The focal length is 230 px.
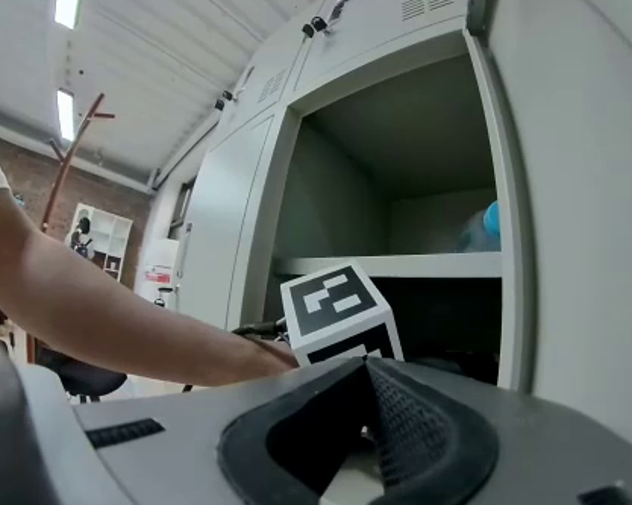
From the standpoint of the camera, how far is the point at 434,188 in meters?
0.498

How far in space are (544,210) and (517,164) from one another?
0.129 ft

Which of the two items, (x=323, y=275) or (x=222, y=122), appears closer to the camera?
(x=323, y=275)

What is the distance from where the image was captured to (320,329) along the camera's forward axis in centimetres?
13.9

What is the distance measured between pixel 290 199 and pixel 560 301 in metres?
0.328

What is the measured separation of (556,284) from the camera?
0.232ft

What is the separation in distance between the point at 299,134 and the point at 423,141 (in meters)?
0.212

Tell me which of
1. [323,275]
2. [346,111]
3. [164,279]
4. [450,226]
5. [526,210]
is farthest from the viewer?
[164,279]

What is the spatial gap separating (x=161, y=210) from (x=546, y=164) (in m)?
4.521

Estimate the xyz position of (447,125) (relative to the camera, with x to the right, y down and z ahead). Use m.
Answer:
(0.196, -0.200, 0.284)

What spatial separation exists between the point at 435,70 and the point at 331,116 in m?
0.173

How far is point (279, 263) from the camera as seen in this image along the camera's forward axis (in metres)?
0.299

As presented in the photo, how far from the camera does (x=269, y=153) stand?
0.968ft

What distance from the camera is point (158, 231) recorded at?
3585 mm

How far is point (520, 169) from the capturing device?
0.101 meters

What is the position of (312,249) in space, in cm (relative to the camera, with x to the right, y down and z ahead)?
(-0.5, -0.5, 37.0)

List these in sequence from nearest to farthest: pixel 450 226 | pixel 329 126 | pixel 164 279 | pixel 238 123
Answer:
1. pixel 329 126
2. pixel 238 123
3. pixel 450 226
4. pixel 164 279

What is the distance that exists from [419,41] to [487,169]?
12.63 inches

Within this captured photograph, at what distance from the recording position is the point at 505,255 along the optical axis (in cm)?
9.6

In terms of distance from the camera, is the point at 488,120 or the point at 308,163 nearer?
the point at 488,120

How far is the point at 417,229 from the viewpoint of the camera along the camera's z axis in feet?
1.795

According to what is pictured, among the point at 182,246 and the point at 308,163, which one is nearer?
the point at 308,163

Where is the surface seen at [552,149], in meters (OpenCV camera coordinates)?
(0.114, -0.052, 0.069)
